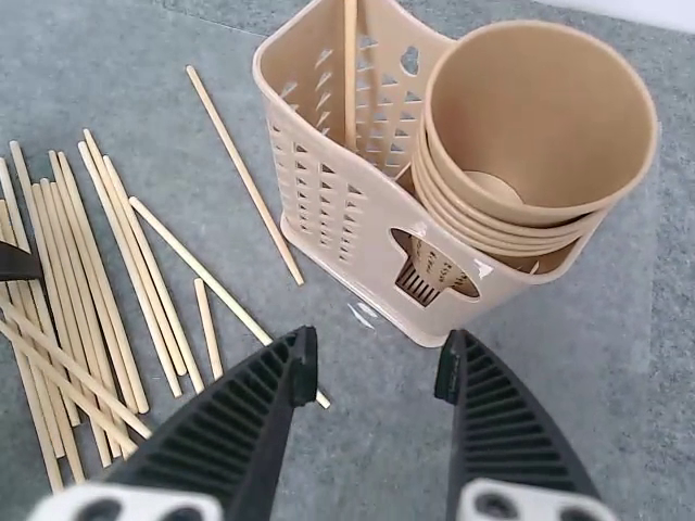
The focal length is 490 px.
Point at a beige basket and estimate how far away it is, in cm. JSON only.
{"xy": [353, 216], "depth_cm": 23.5}
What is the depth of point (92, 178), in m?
0.347
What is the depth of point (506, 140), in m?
0.217
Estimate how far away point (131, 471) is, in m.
0.081
